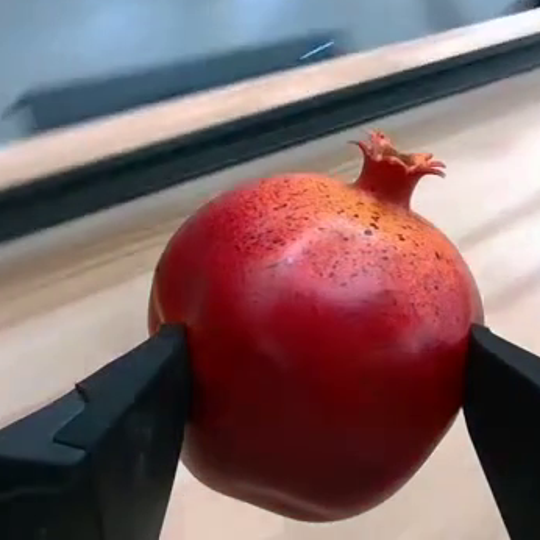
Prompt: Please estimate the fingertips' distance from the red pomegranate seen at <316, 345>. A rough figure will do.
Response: 2 centimeters, roughly.

